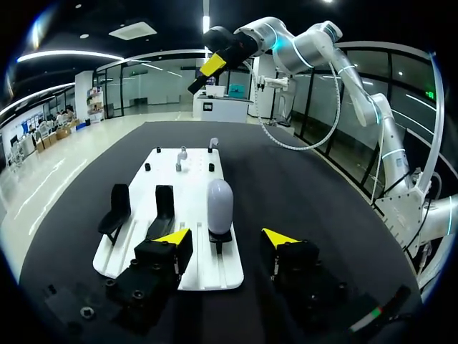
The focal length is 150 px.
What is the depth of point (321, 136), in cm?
249.9
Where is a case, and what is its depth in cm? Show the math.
Pixel: (220, 204)
Edges: (207, 206), (232, 206)
Span in the image = 232 − 207 = 25 px
Actual span ≈ 2.1 cm
Depth = focal length × actual span / span in the image = 150 × 2.1 / 25 = 12.6 cm
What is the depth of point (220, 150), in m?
0.376
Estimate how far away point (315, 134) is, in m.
2.687
